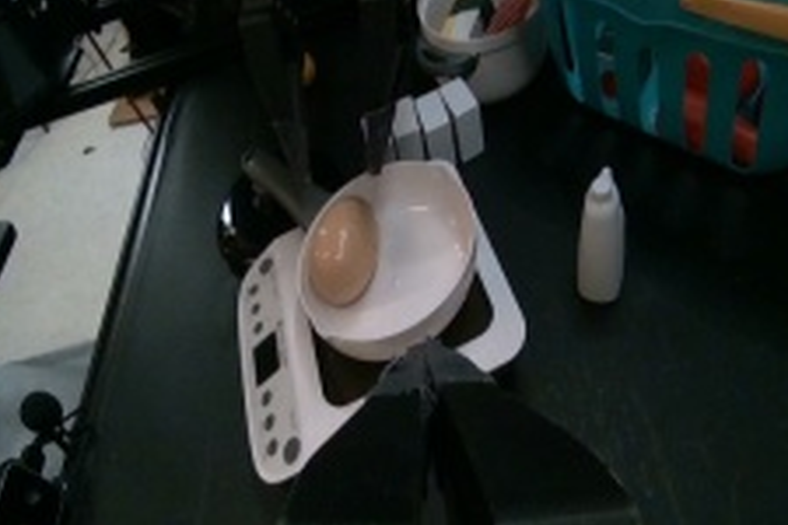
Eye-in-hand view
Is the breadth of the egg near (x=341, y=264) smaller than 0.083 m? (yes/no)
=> yes
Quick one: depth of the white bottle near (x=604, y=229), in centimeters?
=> ~31.7 cm
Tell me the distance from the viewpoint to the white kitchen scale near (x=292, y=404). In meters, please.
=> ~0.331 m
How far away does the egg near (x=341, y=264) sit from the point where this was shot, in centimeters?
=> ~32.9 cm
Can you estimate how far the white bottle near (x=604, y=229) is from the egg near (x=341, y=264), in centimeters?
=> ~15.4 cm
